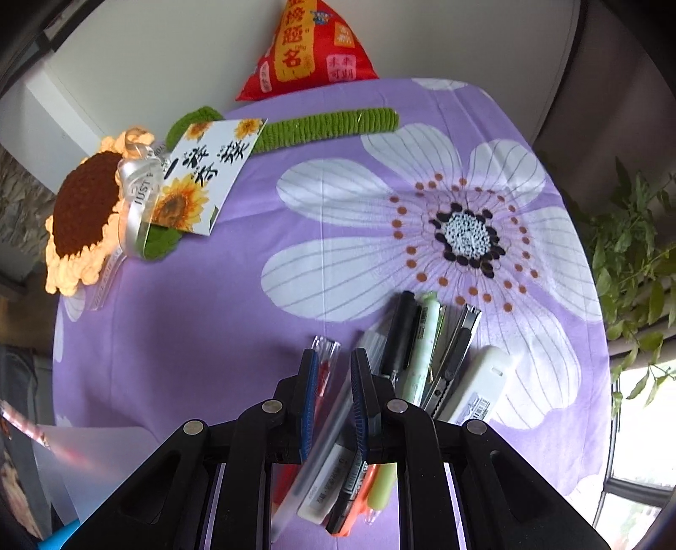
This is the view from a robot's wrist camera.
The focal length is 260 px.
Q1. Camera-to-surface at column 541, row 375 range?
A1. 11.5 cm

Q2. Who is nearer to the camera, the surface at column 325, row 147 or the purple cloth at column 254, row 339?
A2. the purple cloth at column 254, row 339

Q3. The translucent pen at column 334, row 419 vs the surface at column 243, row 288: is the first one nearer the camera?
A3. yes

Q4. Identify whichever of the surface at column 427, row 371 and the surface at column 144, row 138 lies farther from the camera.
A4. the surface at column 144, row 138

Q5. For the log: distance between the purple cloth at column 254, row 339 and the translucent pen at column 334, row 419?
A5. 6.7 cm

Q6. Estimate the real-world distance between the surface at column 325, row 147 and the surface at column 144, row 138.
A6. 19.0 cm

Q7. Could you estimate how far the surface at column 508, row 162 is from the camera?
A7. 16.2 cm

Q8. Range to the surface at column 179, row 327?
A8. 15.9 cm

